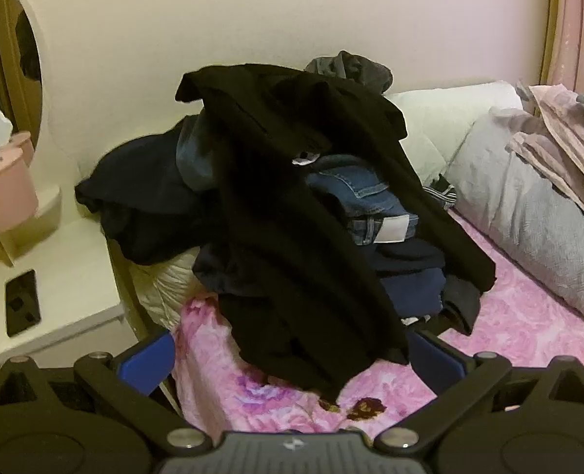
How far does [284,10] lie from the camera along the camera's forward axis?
0.695 metres

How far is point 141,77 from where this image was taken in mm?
638

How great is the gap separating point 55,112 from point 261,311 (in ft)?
1.852

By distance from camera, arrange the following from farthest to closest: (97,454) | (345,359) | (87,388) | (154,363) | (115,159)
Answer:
(115,159), (345,359), (154,363), (87,388), (97,454)

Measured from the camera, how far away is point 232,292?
0.581m

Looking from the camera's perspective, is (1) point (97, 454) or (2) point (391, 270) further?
(2) point (391, 270)

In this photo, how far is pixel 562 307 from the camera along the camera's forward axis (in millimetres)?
515

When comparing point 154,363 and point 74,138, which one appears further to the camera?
point 74,138

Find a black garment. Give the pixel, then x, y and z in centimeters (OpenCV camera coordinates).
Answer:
[300,227], at (1.1, -1.2, 45.3)

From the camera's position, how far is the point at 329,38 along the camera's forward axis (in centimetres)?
78.2

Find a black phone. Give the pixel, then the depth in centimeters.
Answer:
(23, 295), 56.3 centimeters

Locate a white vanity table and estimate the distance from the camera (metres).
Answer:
[71, 295], 0.550 metres

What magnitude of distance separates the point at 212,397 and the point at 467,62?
1.250 metres

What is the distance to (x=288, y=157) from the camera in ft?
1.376

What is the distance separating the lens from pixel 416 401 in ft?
1.531

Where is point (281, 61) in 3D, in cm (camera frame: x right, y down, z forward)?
(-2.5, -40.5, 76.5)

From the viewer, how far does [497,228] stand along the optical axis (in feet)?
2.137

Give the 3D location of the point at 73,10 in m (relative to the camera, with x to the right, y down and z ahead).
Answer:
(-0.409, -0.428, 0.488)

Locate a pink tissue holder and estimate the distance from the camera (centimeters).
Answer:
(3, 193), 55.6 centimeters

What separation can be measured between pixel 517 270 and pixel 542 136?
30.1cm

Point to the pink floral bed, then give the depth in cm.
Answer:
[520,325], 50.7 cm

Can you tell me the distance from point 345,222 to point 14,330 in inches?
23.24
